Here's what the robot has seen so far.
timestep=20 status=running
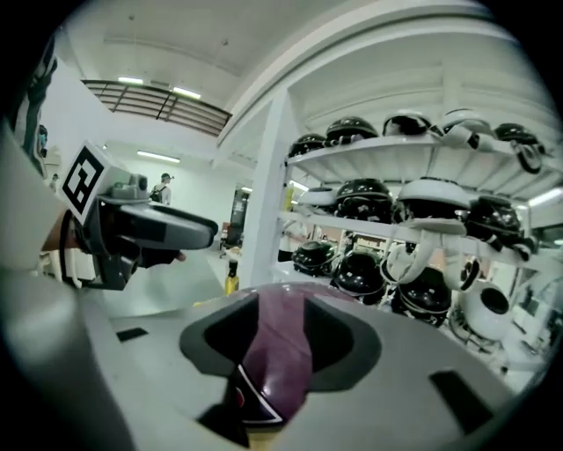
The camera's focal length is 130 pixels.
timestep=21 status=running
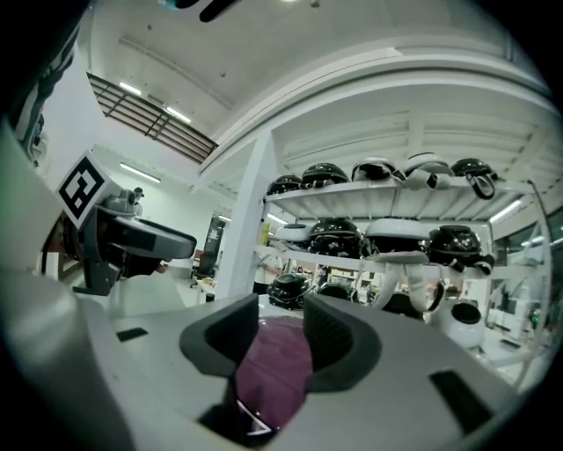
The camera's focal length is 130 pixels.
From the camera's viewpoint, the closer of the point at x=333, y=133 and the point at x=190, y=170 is the point at x=333, y=133.
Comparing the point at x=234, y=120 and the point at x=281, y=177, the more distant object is the point at x=234, y=120.
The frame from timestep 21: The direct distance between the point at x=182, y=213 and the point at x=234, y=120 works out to 346 centimetres.
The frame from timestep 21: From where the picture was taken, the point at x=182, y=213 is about 354 centimetres away.
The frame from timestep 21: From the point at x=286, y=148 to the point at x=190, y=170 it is 252 centimetres.
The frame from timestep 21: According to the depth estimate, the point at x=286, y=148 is 180 centimetres from the camera.
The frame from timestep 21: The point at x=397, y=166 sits 146 centimetres from the camera.
